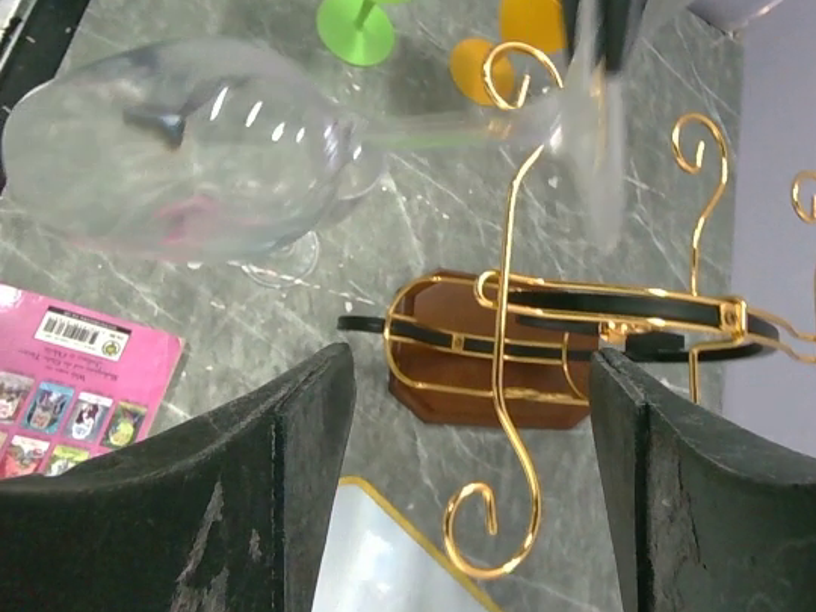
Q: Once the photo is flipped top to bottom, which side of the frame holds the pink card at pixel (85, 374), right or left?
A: Left
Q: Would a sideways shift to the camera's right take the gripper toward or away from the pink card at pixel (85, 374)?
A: Away from
